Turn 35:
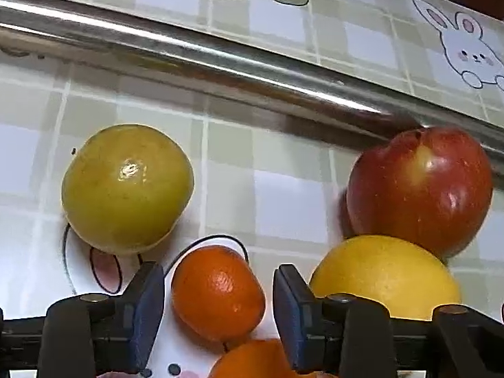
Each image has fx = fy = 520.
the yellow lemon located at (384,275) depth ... 16.0 cm
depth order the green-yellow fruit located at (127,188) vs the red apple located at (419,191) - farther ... the red apple
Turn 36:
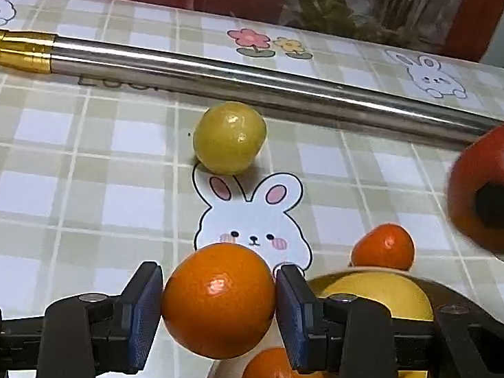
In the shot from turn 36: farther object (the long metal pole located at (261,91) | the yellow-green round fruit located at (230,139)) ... the long metal pole
